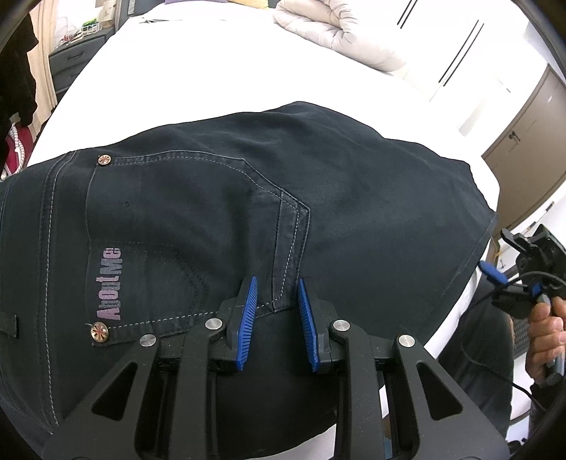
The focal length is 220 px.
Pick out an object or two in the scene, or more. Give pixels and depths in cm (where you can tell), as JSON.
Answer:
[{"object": "dark navy denim pants", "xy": [353, 212], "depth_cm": 18.5}, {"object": "back pocket", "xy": [198, 241], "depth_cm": 13.9}, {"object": "white-sheeted bed", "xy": [212, 71]}]

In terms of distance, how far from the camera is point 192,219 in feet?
0.47

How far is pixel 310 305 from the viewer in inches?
4.14

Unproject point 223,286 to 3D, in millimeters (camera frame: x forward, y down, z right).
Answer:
(132, 35, -33)

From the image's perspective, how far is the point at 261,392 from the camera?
0.10m

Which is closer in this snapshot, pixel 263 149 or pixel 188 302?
pixel 188 302

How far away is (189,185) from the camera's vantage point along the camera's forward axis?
157 millimetres

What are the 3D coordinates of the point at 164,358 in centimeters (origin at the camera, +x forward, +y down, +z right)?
(6.6, 5.0, -4.3)

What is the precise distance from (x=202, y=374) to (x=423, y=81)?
2.71 metres

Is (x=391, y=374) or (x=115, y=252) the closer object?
(x=391, y=374)

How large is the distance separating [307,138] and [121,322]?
23.6 centimetres

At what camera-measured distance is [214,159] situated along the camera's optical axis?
176mm

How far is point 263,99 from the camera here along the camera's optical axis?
281 millimetres

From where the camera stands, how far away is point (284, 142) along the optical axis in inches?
8.33

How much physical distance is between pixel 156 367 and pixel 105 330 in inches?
2.75

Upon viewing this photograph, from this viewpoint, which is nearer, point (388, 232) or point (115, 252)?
point (115, 252)

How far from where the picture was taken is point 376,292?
6.10 inches

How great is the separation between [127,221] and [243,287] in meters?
0.10
